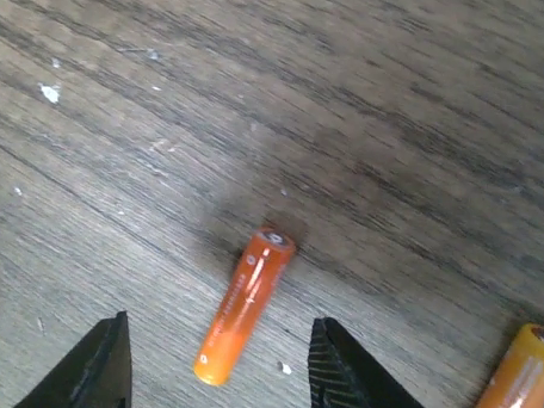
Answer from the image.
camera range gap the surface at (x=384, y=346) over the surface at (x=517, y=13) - 1.0 inches
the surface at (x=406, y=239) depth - 4.3 inches
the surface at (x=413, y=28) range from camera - 3.8 inches
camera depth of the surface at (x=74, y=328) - 5.3 inches
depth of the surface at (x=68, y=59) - 4.4 inches
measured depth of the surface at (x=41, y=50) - 4.4 inches
